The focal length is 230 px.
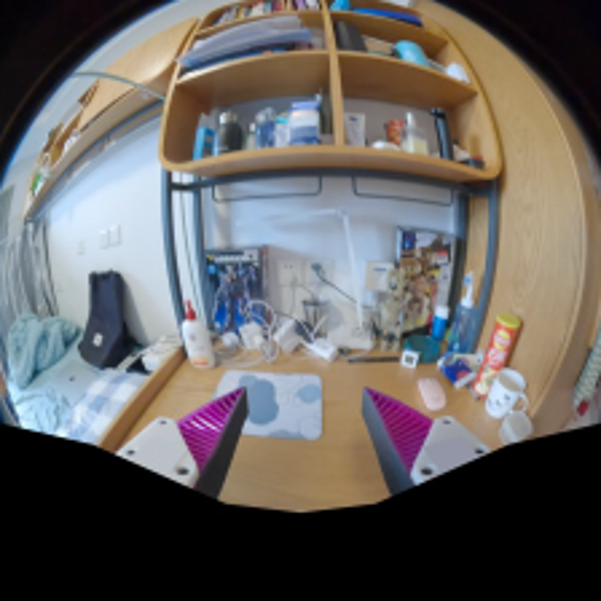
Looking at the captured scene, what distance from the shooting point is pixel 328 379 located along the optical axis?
23.06 inches

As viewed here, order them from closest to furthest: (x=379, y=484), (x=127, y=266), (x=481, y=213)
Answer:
(x=379, y=484) < (x=481, y=213) < (x=127, y=266)

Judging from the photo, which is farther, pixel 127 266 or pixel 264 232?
pixel 127 266

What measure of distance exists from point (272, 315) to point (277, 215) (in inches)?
13.53

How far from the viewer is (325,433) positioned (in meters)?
0.420

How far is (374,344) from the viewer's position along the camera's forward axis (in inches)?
28.19

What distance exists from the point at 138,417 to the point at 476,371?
0.916 metres

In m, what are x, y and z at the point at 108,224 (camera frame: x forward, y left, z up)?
(0.785, 0.925, 0.364)

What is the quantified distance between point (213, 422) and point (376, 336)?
708 mm

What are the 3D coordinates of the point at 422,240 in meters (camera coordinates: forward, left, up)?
(0.627, -0.368, 0.181)

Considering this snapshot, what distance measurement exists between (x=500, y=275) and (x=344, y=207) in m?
0.522

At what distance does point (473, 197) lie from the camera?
21.54 inches

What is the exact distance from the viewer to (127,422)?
0.376 metres

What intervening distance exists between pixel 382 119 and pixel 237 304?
2.599 ft

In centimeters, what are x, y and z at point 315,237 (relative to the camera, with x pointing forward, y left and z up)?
(73.8, -4.6, 20.1)

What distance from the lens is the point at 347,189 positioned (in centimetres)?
67.2

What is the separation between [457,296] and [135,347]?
4.692 feet

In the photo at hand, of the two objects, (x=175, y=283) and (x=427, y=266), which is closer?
(x=175, y=283)

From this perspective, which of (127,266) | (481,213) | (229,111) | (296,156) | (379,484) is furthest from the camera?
(127,266)

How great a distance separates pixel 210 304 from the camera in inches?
31.61

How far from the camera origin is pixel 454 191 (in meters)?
0.609

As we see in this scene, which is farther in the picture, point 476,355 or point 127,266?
point 127,266

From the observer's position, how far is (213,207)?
0.734 m
